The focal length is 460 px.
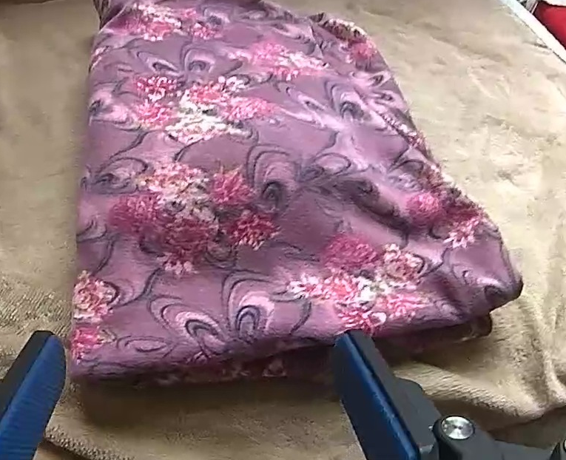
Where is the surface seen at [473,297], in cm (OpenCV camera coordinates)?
(10.0, 3.5, 22.3)

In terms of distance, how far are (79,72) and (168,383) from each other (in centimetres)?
28.1

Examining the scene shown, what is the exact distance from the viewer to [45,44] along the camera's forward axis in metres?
0.371

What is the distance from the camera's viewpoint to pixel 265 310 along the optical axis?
20.7 cm

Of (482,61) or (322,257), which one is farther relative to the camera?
(482,61)

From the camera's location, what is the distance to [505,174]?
0.344 metres

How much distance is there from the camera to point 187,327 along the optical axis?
198 mm

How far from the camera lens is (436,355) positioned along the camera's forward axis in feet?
0.773

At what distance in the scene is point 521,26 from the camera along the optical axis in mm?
502

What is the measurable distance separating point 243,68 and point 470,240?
177 mm

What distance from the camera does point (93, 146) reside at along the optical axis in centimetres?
23.3

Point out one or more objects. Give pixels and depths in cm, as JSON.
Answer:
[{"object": "purple flowered garment", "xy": [259, 175], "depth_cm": 23.2}]

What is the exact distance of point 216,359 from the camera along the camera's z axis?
193 millimetres

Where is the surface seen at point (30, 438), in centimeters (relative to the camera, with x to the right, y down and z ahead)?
(-5.3, 4.7, 8.1)

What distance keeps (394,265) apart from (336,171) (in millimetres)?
58

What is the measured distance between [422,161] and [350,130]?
0.048m

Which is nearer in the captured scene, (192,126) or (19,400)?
(19,400)

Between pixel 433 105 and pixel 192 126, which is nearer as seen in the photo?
pixel 192 126
